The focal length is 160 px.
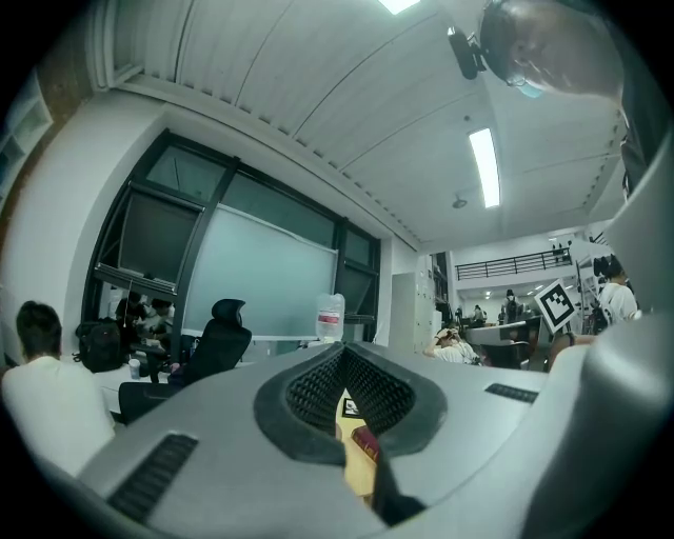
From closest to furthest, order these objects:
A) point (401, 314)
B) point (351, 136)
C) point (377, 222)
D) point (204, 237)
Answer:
point (204, 237), point (351, 136), point (401, 314), point (377, 222)

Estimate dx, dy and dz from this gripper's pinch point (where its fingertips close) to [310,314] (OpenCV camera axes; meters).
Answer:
(-0.359, 0.518, 1.789)

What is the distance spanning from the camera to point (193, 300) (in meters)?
1.10

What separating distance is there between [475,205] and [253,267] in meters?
3.20

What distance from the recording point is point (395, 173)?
1.78m

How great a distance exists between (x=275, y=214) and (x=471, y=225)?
3.32 metres

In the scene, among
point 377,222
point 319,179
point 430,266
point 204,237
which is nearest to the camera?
point 204,237

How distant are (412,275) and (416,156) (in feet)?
5.34

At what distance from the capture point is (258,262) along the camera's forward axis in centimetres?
156.6

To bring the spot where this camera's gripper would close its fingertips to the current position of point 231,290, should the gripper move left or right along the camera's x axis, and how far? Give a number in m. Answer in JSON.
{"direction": "left", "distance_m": 1.034}

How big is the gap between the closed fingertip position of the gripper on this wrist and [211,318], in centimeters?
163.8

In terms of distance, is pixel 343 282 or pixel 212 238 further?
pixel 343 282

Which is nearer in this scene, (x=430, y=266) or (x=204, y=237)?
(x=204, y=237)

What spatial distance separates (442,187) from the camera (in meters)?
1.83

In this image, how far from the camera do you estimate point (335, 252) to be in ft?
7.41

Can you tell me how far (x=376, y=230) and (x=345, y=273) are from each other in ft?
3.14

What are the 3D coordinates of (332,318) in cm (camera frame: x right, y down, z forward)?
(-5.7, 45.0, 137.6)

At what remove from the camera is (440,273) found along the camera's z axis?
584.2 cm

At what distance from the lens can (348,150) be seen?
5.124 feet

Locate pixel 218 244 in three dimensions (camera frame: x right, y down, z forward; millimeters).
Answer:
(-1149, -221, 1309)

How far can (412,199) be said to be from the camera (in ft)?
7.17

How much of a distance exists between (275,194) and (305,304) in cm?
144.3

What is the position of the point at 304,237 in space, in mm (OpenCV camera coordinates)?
(-451, -407, 2081)

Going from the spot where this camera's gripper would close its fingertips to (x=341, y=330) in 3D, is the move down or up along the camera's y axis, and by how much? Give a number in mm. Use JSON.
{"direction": "down", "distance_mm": 527}

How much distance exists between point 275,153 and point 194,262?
4.372 ft

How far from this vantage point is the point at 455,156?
133.3 centimetres

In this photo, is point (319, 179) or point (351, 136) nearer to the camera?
point (351, 136)
